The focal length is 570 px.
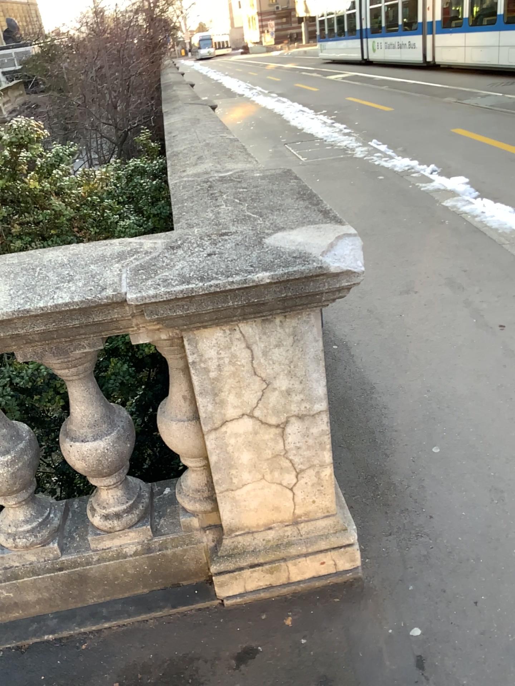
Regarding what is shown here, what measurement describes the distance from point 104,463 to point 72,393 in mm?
210

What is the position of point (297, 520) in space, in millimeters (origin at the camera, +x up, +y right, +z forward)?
(-546, 123, 1678)

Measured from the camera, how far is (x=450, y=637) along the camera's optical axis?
60.6 inches

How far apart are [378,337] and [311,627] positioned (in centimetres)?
171

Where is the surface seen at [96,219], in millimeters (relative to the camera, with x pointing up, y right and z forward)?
(604, -832, 2953)

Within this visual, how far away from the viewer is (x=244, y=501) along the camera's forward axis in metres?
1.62

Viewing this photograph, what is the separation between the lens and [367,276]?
12.3 ft

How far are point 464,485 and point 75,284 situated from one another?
1.53 metres

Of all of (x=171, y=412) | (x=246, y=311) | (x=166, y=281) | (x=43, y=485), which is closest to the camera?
(x=166, y=281)

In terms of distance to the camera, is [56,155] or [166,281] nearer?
[166,281]

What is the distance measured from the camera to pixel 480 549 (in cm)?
177

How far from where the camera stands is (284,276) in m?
1.19

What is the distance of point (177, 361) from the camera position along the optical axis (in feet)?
4.86

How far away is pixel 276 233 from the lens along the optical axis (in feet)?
4.34

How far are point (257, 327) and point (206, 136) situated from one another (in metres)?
1.82

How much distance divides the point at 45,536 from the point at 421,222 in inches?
150

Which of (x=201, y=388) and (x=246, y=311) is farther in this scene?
(x=201, y=388)

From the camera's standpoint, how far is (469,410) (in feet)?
7.84

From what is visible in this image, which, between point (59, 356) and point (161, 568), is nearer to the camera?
point (59, 356)

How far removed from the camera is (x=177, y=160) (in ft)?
7.56

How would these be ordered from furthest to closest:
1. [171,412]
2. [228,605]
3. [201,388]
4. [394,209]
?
[394,209] → [228,605] → [171,412] → [201,388]

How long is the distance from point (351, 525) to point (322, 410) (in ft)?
1.49

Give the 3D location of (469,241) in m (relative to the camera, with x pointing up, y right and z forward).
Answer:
(0.69, 1.55, 4.13)
